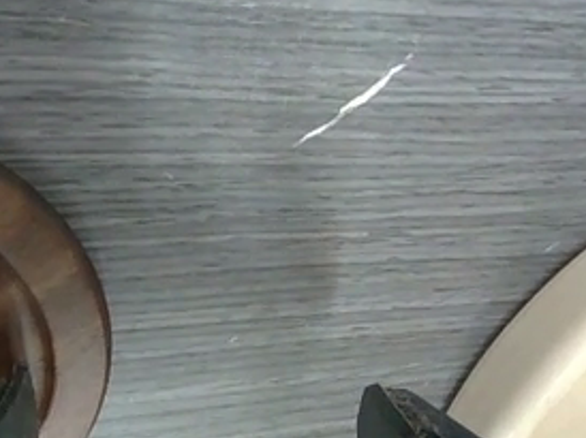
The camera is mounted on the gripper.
please estimate depth for point (430, 82)
Answer in m.

0.159 meters

distance point (430, 82) and point (135, 3)
Answer in m.

0.057 meters

Which one is more distant from the lens: point (24, 37) or point (441, 272)?

Point (441, 272)

What's the depth of point (554, 212) in this frame (m)?

0.184 meters

What's the range from the camera to point (86, 345) (m)?

0.147 meters

From the camera, how far is point (135, 3) (m)?

0.132 meters

